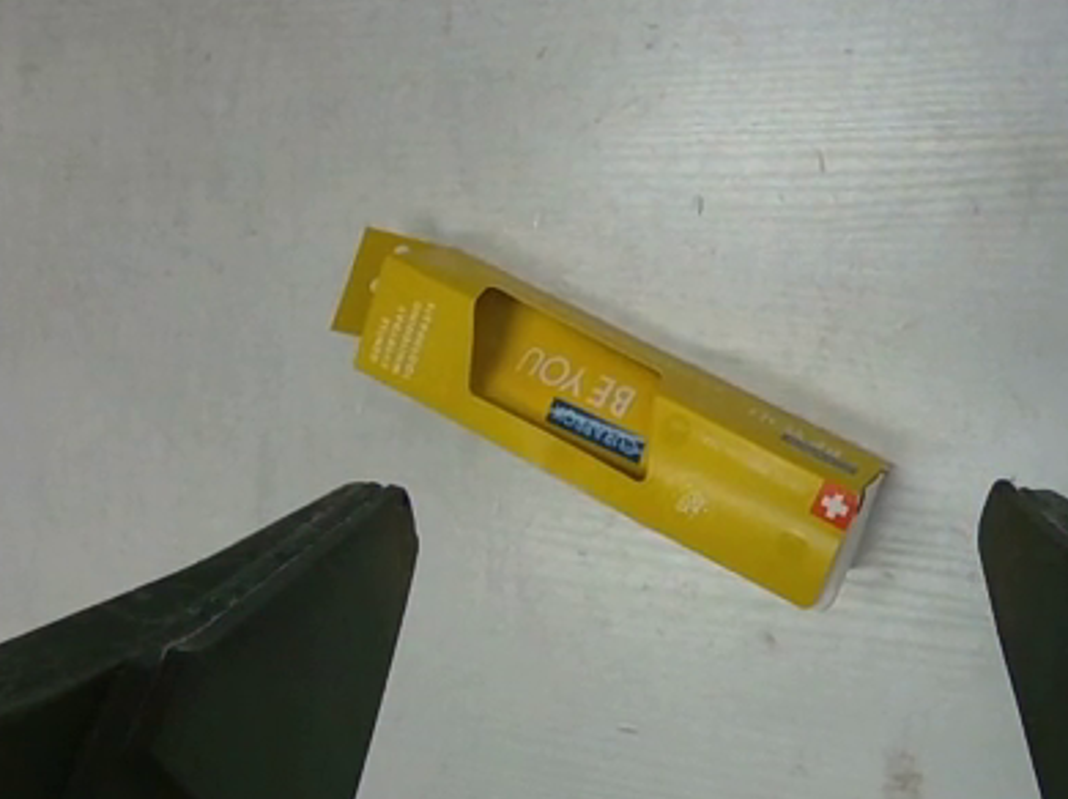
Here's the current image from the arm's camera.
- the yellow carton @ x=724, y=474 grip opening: 4.6 cm.
